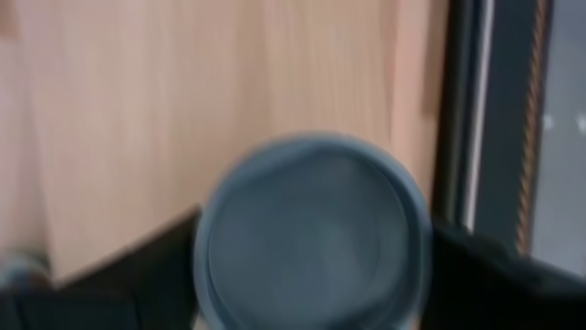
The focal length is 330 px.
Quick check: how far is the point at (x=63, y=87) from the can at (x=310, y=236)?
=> That's roughly 15.9 cm.
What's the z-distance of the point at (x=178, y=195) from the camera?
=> 18.5 cm.
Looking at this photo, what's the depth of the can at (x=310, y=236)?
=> Its depth is about 10.1 cm.
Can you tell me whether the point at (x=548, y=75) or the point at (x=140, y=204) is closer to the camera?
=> The point at (x=140, y=204), by the look of it.
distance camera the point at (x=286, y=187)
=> 10.0 cm from the camera.
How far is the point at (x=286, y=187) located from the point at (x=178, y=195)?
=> I get 10.6 cm.
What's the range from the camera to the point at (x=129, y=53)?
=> Roughly 17.7 cm from the viewpoint.
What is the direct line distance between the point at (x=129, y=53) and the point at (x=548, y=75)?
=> Roughly 31.2 cm.
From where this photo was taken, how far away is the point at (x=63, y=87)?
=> Depth: 17.0 cm.
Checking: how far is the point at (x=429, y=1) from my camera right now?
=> 26.9 cm or so.
